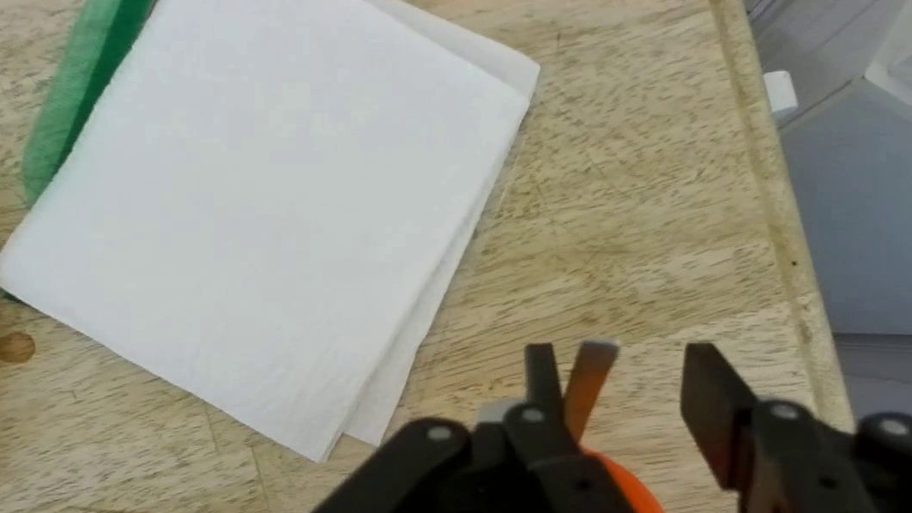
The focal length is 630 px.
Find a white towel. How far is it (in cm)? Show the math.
Location: (279, 215)
Opposite edges: (95, 110), (454, 273)
Apparent span = sqrt((454 - 95)^2 + (273 - 110)^2) = 394 px
True span ≈ 15.1 cm
Distance = focal length * true span / apparent span = 630 * 15.1 / 394 = 24.1 cm
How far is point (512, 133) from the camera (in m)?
0.247
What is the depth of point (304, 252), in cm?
24.3
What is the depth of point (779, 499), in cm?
9.8
